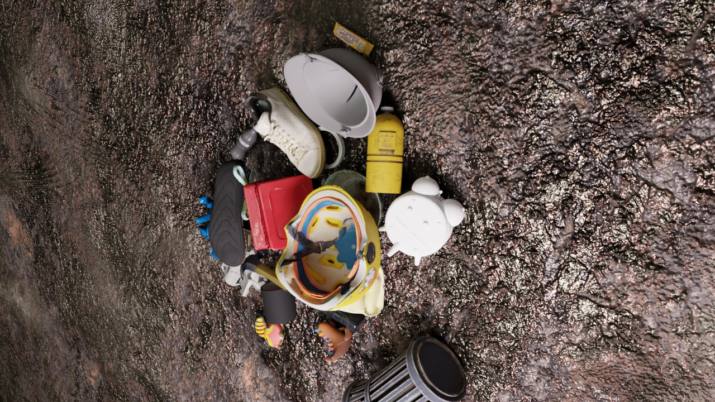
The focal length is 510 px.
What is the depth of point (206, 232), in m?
1.315
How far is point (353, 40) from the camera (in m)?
1.000
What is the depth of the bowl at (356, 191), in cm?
108.8
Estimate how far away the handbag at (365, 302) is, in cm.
111.3
